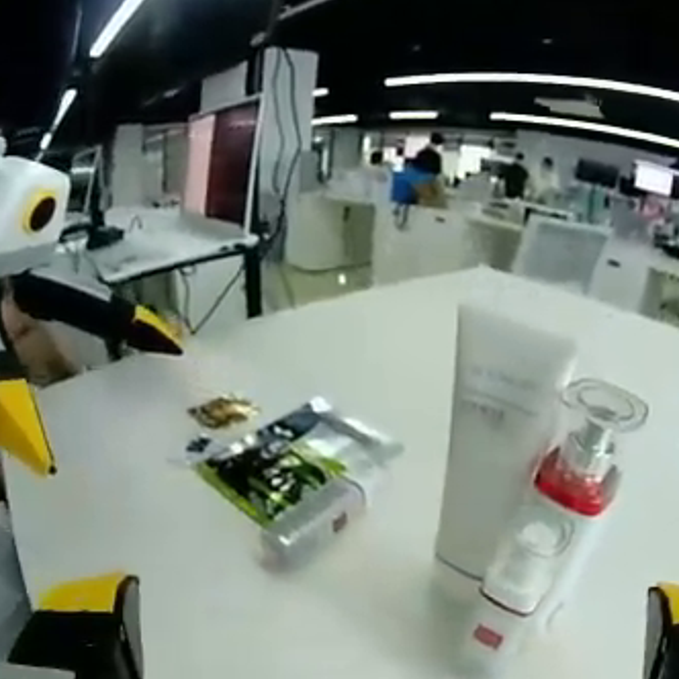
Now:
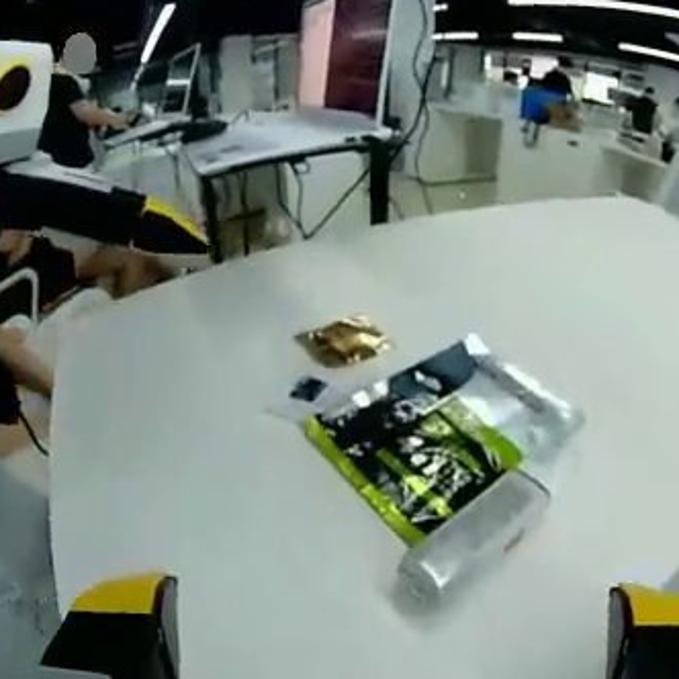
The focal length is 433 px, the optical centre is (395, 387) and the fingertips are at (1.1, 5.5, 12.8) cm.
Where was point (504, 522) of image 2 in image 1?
[327, 505]
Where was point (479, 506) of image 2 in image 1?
[311, 498]
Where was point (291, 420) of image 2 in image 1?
[187, 465]
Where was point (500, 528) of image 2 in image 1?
[324, 509]
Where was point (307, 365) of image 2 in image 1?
[197, 428]
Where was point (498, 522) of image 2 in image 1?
[323, 505]
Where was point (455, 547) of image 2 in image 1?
[295, 524]
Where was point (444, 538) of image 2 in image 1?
[288, 520]
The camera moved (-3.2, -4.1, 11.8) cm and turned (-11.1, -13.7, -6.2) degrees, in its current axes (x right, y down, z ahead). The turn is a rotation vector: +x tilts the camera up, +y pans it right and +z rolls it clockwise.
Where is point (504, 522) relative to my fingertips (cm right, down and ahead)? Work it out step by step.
In image 1: (327, 505)
Lens distortion: small
Corrected for the turn = (327, 505) rotated by (11.1, 13.7, 6.2) degrees = (424, 415)
Disparity in y = 415 - 522 = -107 px
Pixels from centre = 415 - 387 = 28 px
Depth = (focal length · move down - pixels from centre · move ahead) / disparity = (433 · (-4.1) - 28 · 11.8) / (-107) = (-1775.3 - 330.4) / (-107) = -2105.7 / (-107) = 19.7 cm
Right of the camera ≈ 5.2 cm
Down from the camera ≈ 6.5 cm
From the fingertips = (right, down, depth) - fingertips = (5.2, 6.5, 19.7) - (1.1, 5.5, 12.8) = (4.1, 1.0, 6.9) cm
Between the fingers? no
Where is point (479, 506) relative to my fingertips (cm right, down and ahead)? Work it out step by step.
In image 1: (311, 498)
Lens distortion: small
Corrected for the turn = (311, 498) rotated by (11.1, 13.7, 6.2) degrees = (410, 407)
Disparity in y = 407 - 506 = -99 px
Pixels from centre = 407 - 387 = 20 px
Depth = (focal length · move down - pixels from centre · move ahead) / disparity = (433 · (-4.1) - 20 · 11.8) / (-99) = (-1775.3 - 236) / (-99) = -2011.3 / (-99) = 20.3 cm
Right of the camera ≈ 4.1 cm
Down from the camera ≈ 5.8 cm
From the fingertips = (right, down, depth) - fingertips = (4.1, 5.8, 20.3) - (1.1, 5.5, 12.8) = (3.0, 0.3, 7.5) cm
Between the fingers? no
